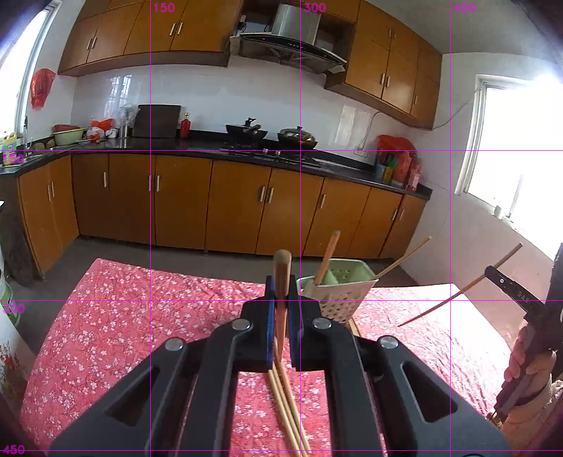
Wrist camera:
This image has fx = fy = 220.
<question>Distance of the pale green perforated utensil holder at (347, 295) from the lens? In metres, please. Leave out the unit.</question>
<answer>0.3</answer>
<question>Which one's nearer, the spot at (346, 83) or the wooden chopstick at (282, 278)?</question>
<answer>wooden chopstick at (282, 278)</answer>
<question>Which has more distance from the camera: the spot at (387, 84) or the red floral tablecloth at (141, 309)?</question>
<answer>spot at (387, 84)</answer>
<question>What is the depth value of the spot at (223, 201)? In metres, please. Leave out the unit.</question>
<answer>1.4</answer>
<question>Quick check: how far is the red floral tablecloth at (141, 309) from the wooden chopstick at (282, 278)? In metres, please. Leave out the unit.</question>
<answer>0.4</answer>
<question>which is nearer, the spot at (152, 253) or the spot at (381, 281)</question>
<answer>spot at (152, 253)</answer>
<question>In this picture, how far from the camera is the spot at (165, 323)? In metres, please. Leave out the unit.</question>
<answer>0.3</answer>
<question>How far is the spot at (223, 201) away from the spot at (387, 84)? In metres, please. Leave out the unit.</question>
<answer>1.7</answer>
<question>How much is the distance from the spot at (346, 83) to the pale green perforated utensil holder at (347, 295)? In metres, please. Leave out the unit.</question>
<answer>1.7</answer>
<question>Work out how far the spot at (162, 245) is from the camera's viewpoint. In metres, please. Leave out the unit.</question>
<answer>1.4</answer>
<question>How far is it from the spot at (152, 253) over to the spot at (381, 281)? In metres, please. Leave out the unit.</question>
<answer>1.9</answer>
